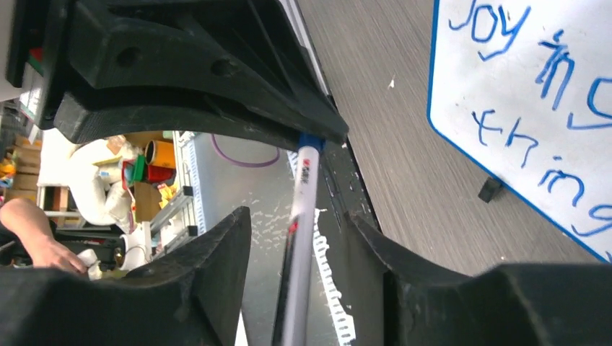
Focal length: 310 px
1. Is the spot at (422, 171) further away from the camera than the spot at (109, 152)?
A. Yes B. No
B. No
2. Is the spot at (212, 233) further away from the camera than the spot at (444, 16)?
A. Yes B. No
B. No
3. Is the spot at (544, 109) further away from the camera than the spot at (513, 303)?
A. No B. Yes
B. Yes
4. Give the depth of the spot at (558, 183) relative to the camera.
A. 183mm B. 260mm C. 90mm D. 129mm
B. 260mm
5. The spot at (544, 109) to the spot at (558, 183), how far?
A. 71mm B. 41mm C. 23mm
A. 71mm
